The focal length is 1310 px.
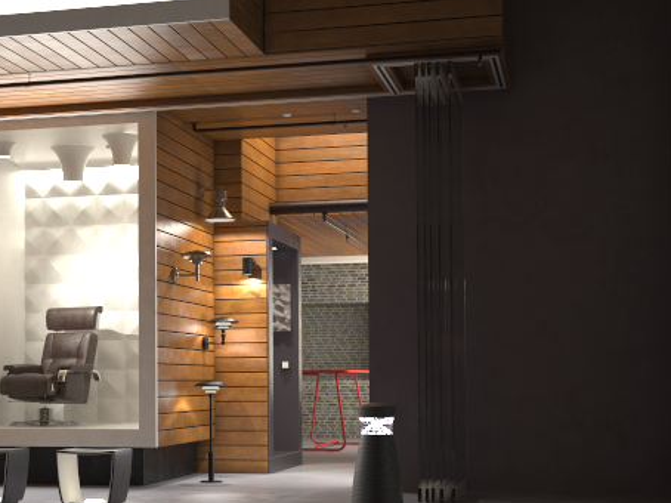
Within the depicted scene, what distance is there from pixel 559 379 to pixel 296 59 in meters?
3.06

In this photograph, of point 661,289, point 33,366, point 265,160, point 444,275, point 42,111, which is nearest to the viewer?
point 444,275

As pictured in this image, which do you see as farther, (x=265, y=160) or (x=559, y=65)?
(x=265, y=160)

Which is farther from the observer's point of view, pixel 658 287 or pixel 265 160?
pixel 265 160

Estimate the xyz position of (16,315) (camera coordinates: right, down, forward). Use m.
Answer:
(-2.99, 0.60, 12.12)

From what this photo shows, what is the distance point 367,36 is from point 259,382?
4058 mm

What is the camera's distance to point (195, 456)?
38.9 ft

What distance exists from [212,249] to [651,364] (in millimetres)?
4241

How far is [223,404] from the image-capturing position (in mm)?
11921

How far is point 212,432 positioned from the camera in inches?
428

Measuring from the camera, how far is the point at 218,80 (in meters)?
9.76

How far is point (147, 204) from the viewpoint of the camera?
10.4 metres

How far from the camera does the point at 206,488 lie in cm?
1013

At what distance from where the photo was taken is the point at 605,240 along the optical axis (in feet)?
32.4

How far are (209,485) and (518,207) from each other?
3.27 meters

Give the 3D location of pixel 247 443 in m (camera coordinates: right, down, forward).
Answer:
(-0.80, 1.75, 11.85)

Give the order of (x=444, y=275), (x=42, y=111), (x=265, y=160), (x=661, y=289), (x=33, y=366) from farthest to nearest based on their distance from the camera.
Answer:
1. (x=265, y=160)
2. (x=33, y=366)
3. (x=42, y=111)
4. (x=661, y=289)
5. (x=444, y=275)

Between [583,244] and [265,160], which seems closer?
[583,244]

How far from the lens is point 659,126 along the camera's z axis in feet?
32.5

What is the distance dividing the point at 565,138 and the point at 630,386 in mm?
1903

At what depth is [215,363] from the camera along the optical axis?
11975 millimetres

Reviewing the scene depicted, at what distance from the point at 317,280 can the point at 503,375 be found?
10082 mm

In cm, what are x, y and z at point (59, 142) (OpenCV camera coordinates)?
(-239, -94, 1129)
